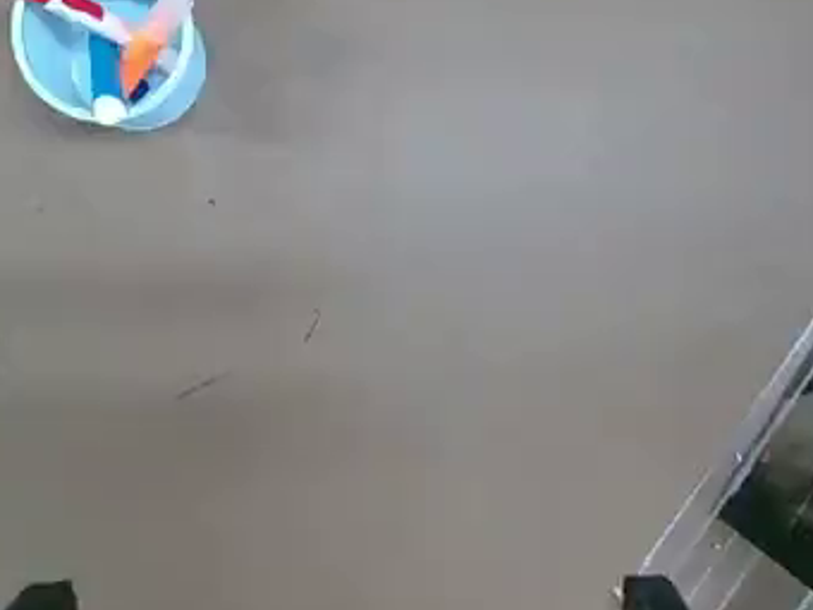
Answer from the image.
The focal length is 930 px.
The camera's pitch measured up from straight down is 7°.
